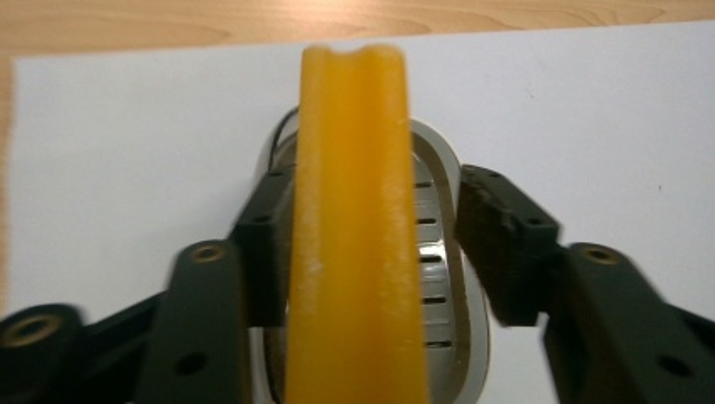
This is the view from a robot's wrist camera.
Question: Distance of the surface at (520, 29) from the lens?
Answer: 28cm

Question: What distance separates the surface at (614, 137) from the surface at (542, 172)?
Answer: 7cm

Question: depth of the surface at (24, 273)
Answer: 15cm

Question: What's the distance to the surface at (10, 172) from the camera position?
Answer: 16cm

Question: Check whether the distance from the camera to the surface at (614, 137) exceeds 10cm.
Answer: Yes

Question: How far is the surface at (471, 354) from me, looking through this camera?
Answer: 13cm

